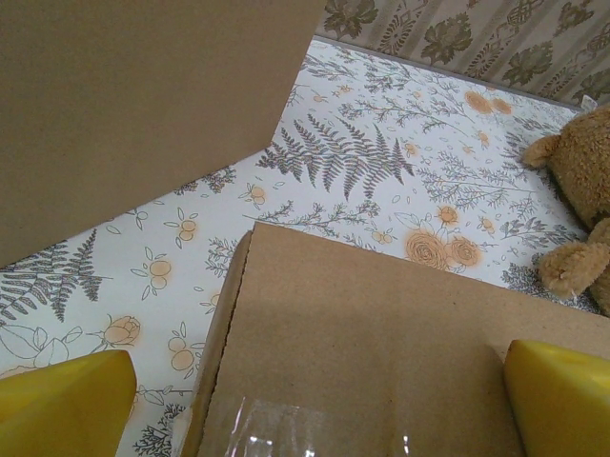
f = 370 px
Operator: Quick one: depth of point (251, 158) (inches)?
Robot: 12.3 inches
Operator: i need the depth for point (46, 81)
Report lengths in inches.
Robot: 5.5 inches
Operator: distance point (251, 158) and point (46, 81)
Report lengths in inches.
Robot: 7.1 inches
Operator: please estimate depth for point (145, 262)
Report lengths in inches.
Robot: 9.5 inches
